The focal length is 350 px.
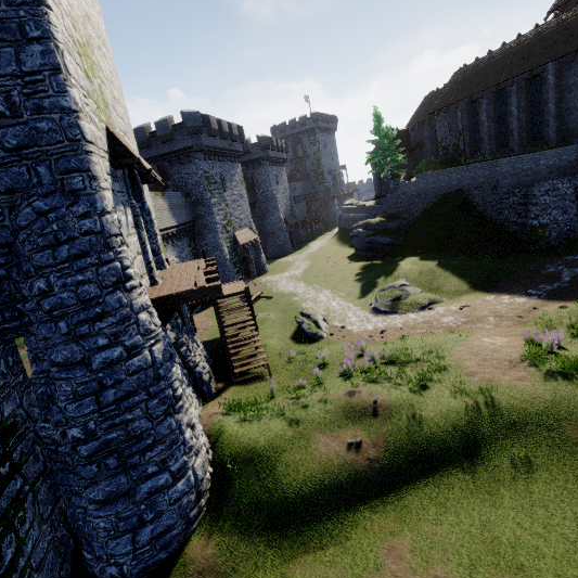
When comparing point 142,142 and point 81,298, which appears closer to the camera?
point 81,298

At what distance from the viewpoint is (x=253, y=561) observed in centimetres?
851

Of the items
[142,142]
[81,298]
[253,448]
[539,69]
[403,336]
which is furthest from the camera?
[142,142]

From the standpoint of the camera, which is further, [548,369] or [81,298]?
[548,369]

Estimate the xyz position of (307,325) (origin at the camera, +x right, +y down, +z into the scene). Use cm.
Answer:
(105, 215, 2093)

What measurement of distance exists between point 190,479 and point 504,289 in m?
20.2

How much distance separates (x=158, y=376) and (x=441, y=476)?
26.4 ft

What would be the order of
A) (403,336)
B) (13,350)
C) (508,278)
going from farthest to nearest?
(508,278) > (403,336) > (13,350)

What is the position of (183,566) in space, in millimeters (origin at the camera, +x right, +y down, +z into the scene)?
(-2415, 6286, 8091)

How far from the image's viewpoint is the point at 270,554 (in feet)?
28.4

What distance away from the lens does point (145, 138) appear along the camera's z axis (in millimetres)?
30212

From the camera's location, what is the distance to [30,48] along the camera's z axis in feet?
21.7

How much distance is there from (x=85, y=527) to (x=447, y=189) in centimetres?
3404

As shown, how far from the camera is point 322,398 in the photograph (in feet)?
41.1

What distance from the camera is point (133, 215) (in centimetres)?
1067

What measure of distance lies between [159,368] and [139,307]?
61.6 inches

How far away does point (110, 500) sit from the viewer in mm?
8049

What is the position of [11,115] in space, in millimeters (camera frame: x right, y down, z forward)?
(-5806, -3631, 6759)

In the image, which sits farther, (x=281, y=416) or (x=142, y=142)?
(x=142, y=142)

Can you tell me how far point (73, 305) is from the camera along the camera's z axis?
7397 mm

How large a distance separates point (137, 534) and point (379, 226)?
119 feet

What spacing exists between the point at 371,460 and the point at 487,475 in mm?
2980

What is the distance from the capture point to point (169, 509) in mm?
8391
